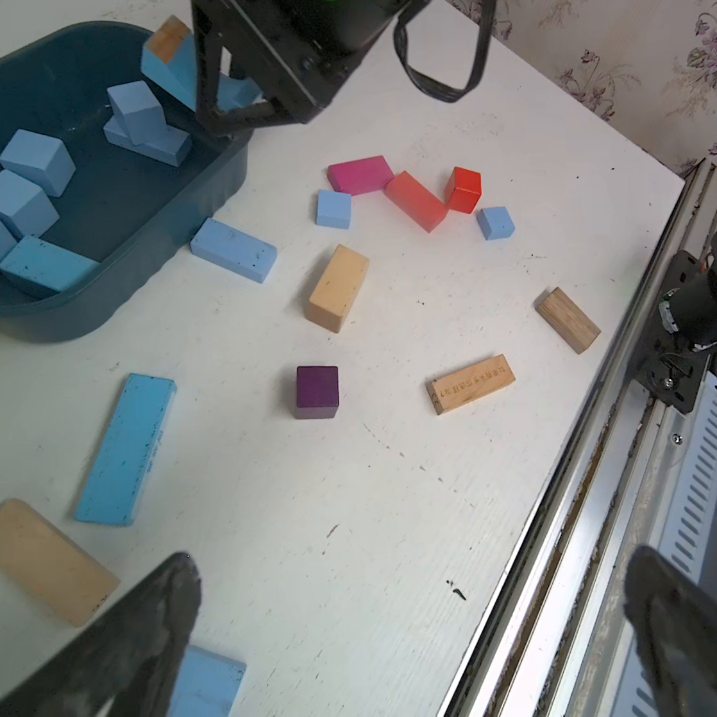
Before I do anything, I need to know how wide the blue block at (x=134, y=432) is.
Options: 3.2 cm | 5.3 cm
3.2 cm
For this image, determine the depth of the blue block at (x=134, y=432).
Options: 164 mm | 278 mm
278 mm
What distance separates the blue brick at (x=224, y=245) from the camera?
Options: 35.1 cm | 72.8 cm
35.1 cm
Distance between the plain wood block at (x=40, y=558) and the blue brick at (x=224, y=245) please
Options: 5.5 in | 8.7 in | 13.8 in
8.7 in
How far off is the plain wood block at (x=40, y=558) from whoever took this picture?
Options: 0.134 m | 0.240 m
0.240 m
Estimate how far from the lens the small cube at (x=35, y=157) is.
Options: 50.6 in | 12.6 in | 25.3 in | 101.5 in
12.6 in
